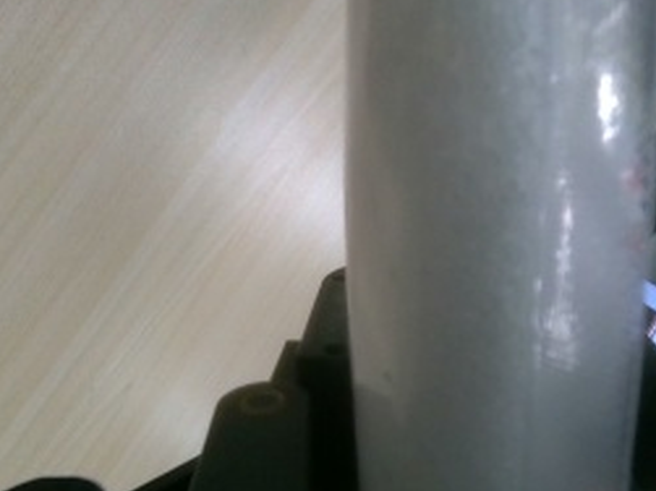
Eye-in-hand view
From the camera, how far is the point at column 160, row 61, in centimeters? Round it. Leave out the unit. 23
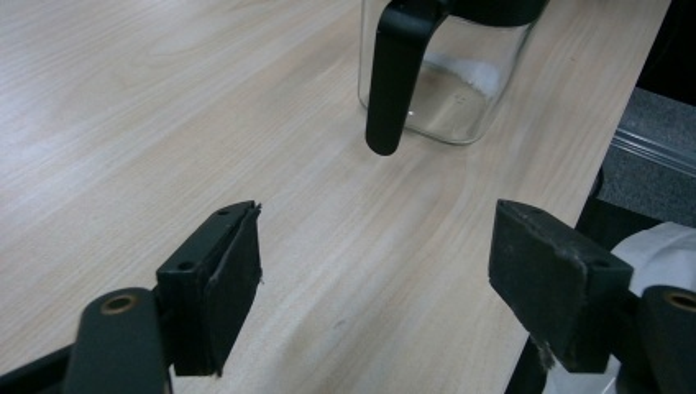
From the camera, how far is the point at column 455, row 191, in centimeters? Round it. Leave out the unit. 17
